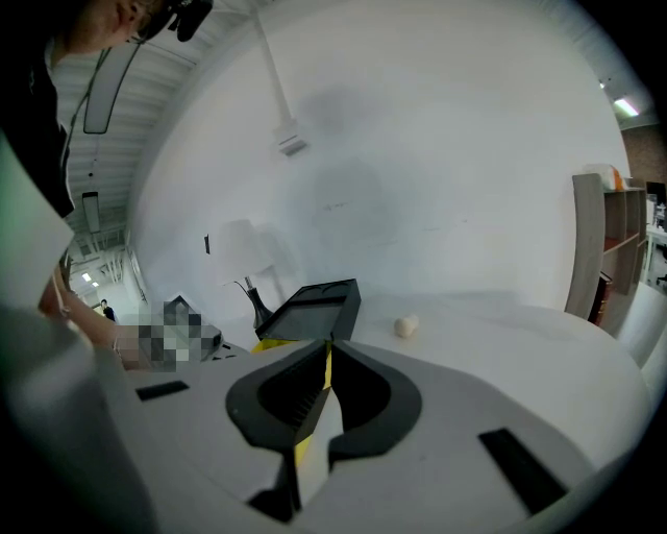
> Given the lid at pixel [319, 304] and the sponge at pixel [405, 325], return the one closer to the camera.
sponge
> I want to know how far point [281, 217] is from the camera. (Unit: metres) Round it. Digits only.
0.53
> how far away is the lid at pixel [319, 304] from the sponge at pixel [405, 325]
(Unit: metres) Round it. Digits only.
0.24
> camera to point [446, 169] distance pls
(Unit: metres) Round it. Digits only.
0.34
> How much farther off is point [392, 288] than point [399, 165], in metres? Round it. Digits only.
0.11
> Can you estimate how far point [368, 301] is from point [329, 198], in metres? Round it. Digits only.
0.35
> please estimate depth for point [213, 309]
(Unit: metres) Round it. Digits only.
0.87
